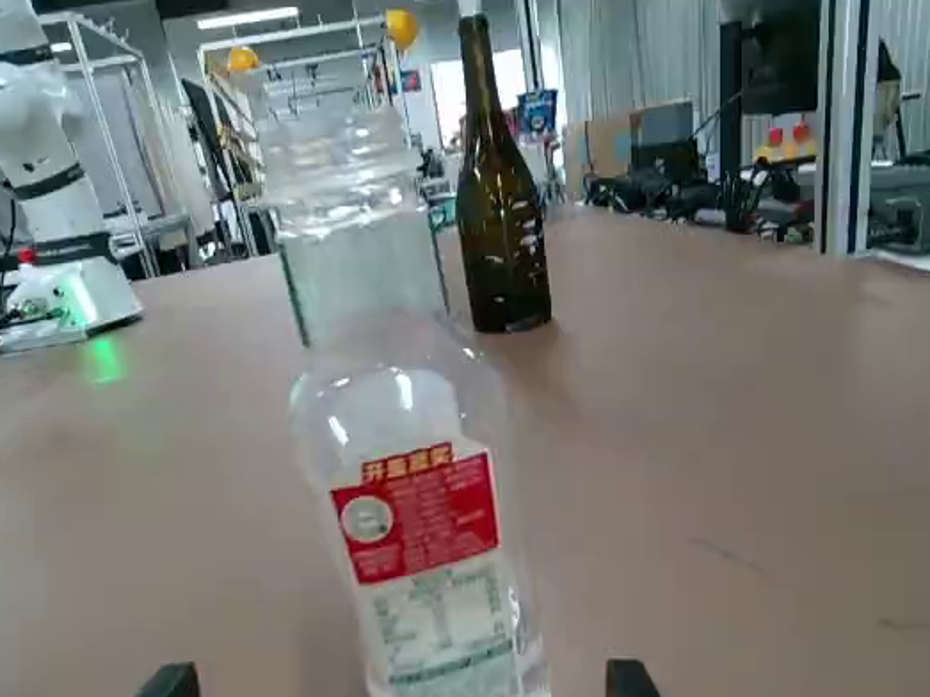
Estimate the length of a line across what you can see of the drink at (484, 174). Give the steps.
Actual span ≈ 6.7 cm
Edge pixels: (459, 177), (527, 169)
Span in pixels = √((527 - 459)² + (177 - 169)²) = 68 px
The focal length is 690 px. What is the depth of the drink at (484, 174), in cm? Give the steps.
Distance from the camera = focal length × actual span / span in pixels = 690 × 6.7 / 68 = 68.0 cm
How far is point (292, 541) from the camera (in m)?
0.385
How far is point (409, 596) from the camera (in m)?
0.189
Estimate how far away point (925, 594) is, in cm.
26.4
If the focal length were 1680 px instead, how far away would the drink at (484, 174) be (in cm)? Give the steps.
Distance from the camera = focal length × actual span / span in pixels = 1680 × 6.7 / 68 = 165.5 cm
